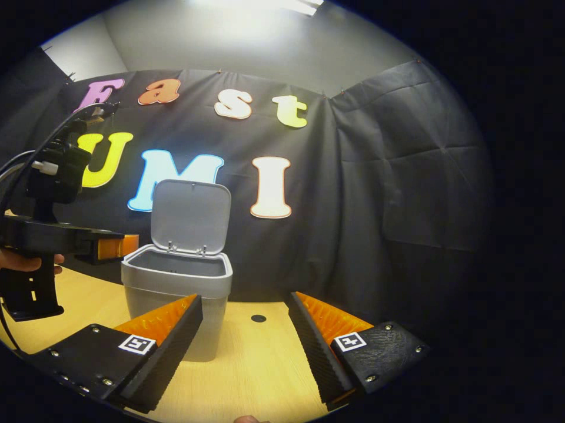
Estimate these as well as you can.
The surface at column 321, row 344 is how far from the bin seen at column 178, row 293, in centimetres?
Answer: 25.7 centimeters.
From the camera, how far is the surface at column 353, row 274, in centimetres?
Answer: 77.7 centimeters.
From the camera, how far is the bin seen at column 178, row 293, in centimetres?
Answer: 23.7 centimeters.
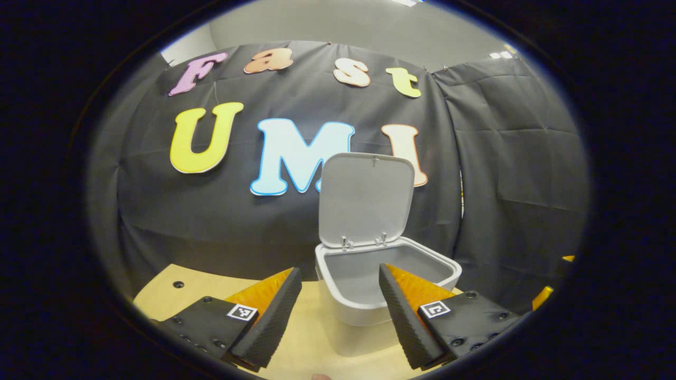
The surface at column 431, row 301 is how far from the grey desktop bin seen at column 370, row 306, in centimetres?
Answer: 9.8 centimeters.
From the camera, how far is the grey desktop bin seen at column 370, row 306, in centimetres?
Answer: 14.3 centimeters.
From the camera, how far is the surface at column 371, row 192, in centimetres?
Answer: 34.2 centimeters.
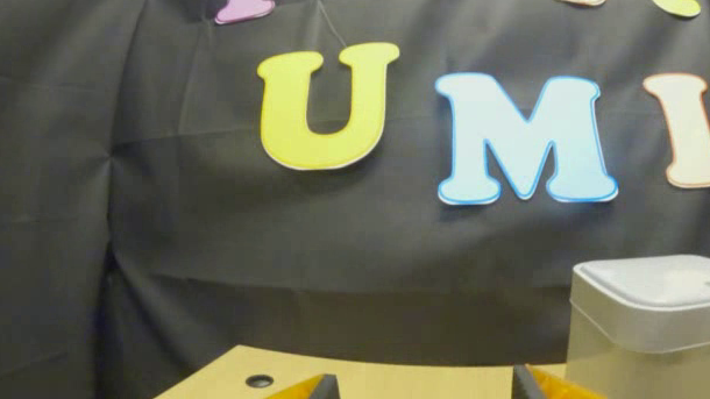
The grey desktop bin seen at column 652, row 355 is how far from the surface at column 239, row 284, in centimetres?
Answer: 85.4 centimeters.
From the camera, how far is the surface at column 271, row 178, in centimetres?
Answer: 86.3 centimeters.
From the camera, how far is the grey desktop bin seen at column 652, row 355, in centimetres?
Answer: 23.3 centimeters.
